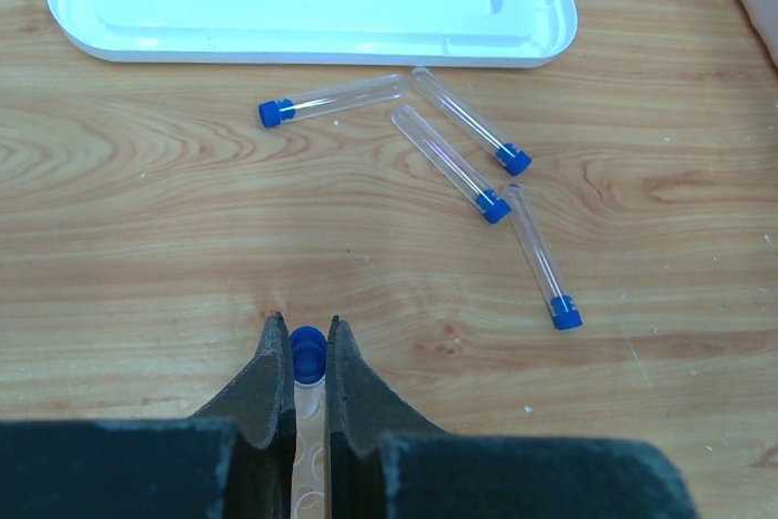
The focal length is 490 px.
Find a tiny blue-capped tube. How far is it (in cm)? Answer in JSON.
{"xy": [433, 88], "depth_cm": 27.8}
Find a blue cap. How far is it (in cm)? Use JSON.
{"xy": [568, 319], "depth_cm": 25.4}
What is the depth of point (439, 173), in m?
0.270
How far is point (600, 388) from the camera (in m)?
0.258
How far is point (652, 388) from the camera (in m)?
0.262
